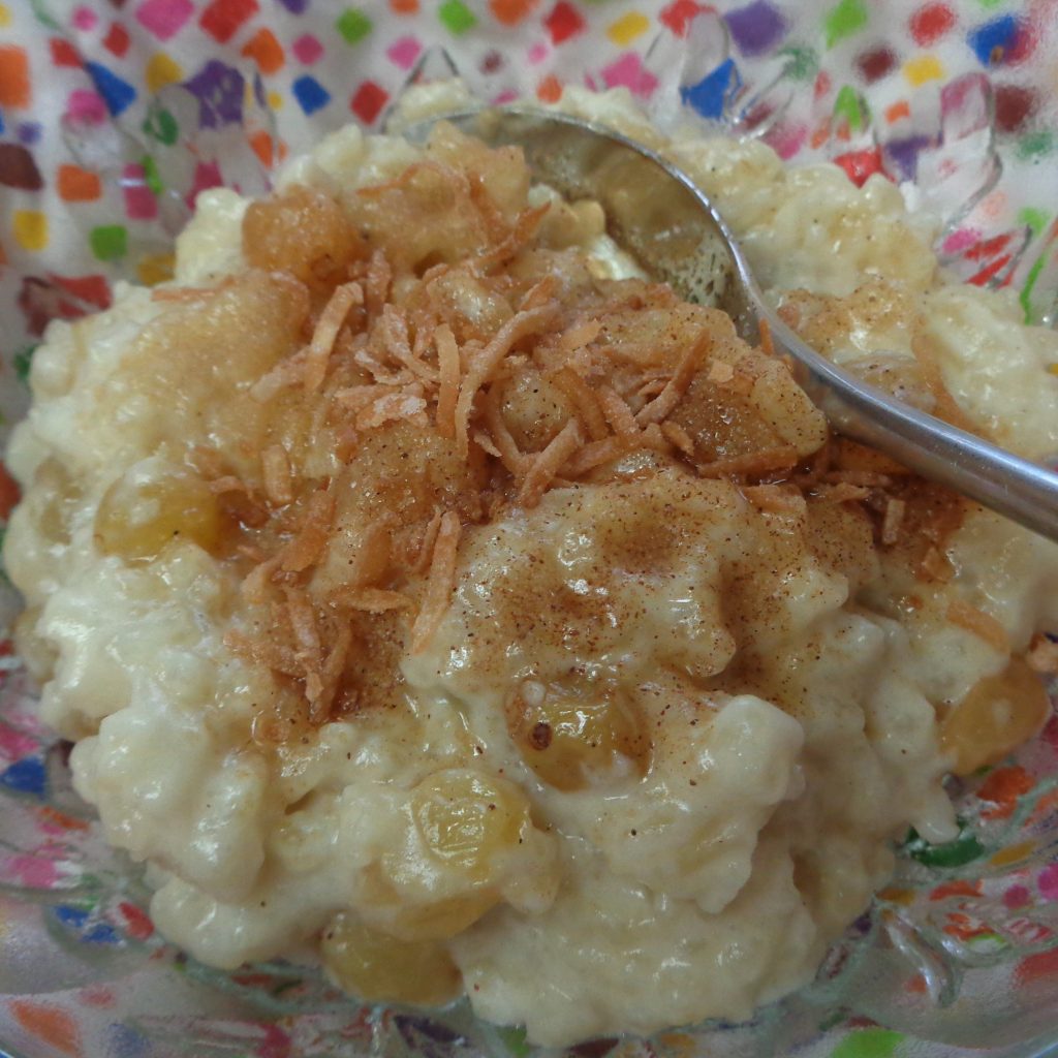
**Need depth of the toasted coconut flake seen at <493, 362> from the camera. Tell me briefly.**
About 149 mm.

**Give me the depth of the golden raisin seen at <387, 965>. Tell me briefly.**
Roughly 141 mm.

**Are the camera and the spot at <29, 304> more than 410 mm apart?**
no

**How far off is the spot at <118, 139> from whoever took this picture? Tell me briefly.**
Maybe 190 mm.

